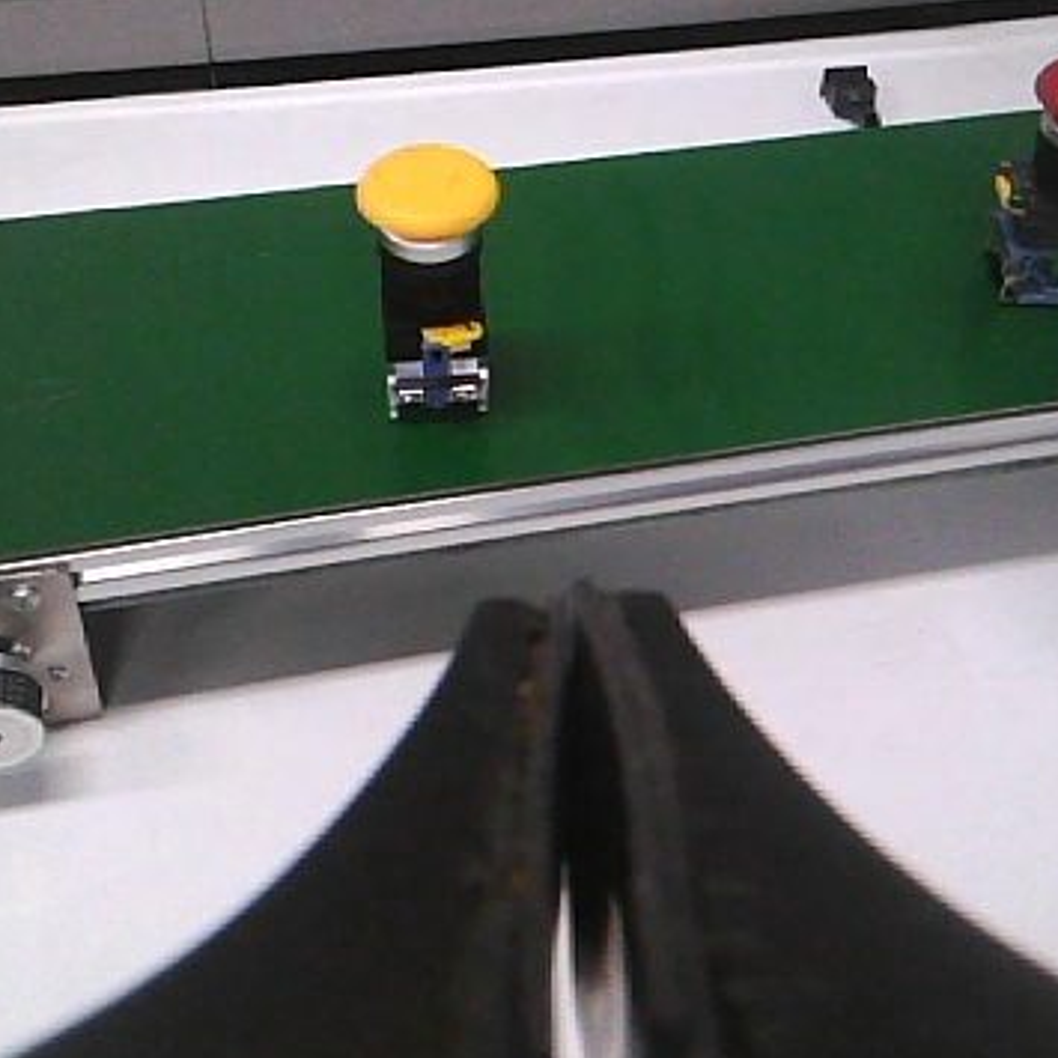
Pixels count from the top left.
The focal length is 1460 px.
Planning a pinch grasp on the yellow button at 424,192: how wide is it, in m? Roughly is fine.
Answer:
0.04 m or so.
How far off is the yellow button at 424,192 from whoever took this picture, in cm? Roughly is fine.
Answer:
I'd say 38 cm.
